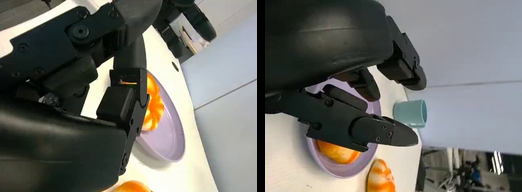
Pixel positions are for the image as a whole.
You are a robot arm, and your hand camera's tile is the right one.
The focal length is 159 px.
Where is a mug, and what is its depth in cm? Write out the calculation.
Pixel: (411, 113)
Endpoints: (393, 113), (427, 113)
Span in the image = 427 − 393 = 34 px
Real span ≈ 10.7 cm
Distance from the camera = focal length × real span / span in the image = 159 × 10.7 / 34 = 50.0 cm
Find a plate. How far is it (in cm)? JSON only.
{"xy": [347, 170], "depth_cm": 27.1}
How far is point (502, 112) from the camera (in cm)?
52.6
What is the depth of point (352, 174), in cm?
26.4
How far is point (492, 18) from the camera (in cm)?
36.4
